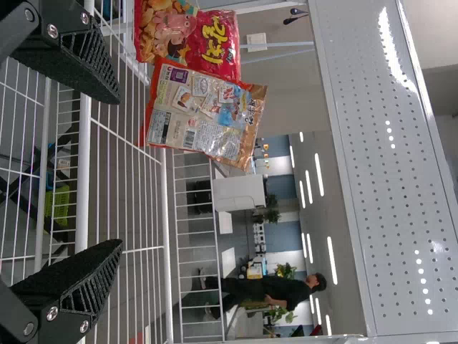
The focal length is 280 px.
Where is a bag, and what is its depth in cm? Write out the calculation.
Pixel: (207, 114)
Endpoints: (149, 101), (257, 127)
Span in the image = √((257 − 149)² + (127 − 101)²) = 111 px
Physical span ≈ 20.3 cm
Depth = focal length × physical span ÷ span in the image = 280 × 20.3 ÷ 111 = 51.2 cm
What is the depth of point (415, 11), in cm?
161.6
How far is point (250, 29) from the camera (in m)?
1.78
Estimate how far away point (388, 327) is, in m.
0.46
